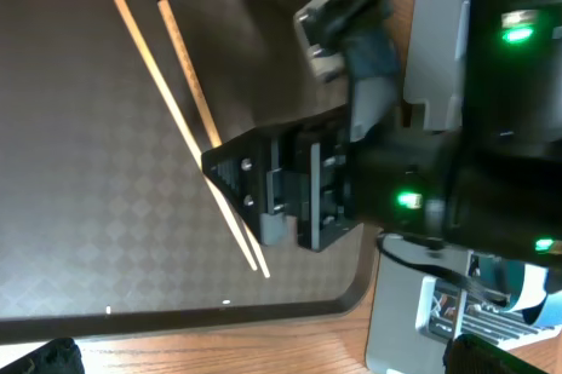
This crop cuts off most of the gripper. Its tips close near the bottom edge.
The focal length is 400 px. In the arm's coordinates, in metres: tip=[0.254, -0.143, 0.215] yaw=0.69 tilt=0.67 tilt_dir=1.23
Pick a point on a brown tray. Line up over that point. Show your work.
Brown tray: pixel (52, 235)
Spot straight below the gripper: (82, 229)
Gap right in the image ≈ -0.018 m
Gap up in the image ≈ -0.003 m
Image right, in the arm's axes = (cos(yaw), sin(yaw)) = (cos(0.69), sin(0.69)) = (0.771, 0.637)
Image up, in the arm's axes = (-sin(yaw), cos(yaw)) = (-0.637, 0.771)
Move = gap right × image right + gap up × image up = -0.018 × (0.771, 0.637) + (-0.003) × (-0.637, 0.771) = (-0.012, -0.014) m
Goal = tip + move = (0.254, -0.143) + (-0.012, -0.014) = (0.242, -0.157) m
Distance to move = √((-0.012)² + (-0.014)²) = 0.018 m
Lined up before moving (within 0.02 m)? 0.018 < 0.02, so yes
